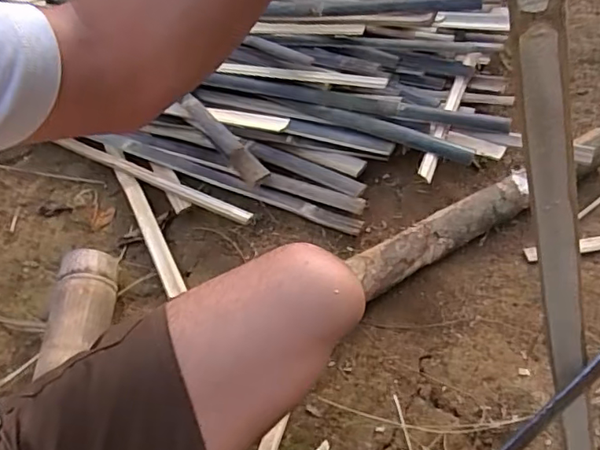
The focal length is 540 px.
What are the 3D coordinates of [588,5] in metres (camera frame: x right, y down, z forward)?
(0.703, -0.533, 1.291)

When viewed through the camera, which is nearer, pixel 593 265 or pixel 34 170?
pixel 593 265

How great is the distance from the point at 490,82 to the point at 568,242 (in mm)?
677

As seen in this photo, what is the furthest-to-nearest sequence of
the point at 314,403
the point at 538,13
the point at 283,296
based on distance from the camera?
the point at 314,403
the point at 283,296
the point at 538,13

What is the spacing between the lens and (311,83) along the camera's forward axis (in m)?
1.028

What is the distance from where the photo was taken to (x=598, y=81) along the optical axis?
3.670 ft

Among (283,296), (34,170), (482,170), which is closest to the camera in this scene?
(283,296)

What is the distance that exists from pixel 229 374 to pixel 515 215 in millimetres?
615

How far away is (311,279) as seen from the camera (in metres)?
0.481

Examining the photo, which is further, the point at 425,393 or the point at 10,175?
the point at 10,175

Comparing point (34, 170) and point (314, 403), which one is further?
point (34, 170)

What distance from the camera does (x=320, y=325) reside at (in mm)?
469

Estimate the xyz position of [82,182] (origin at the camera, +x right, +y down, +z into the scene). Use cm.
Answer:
(-43.8, -8.6, 110.9)

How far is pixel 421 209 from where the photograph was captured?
960mm

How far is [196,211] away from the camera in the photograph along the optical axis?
0.984 meters

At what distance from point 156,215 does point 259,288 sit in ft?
1.919

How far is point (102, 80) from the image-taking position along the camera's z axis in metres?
0.347

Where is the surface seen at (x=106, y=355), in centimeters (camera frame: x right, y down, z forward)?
(-17.2, 11.6, 48.9)

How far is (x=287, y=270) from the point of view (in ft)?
1.599

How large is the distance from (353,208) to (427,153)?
158mm

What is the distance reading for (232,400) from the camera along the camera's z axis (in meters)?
0.457

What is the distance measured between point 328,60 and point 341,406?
658 millimetres

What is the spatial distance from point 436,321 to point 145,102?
0.587 metres
